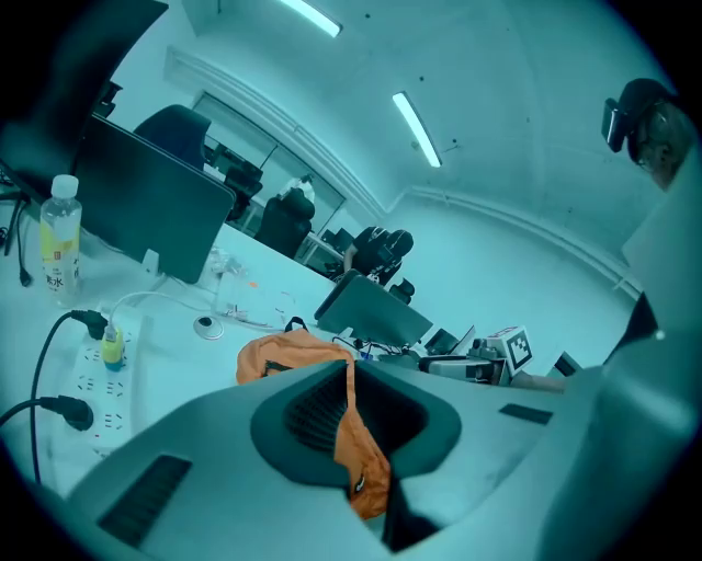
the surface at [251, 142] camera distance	210.6 cm
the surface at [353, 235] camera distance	371.5 cm
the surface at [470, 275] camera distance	203.8 cm
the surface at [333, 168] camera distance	264.9 cm
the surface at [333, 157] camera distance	234.9 cm
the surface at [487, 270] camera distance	190.5 cm
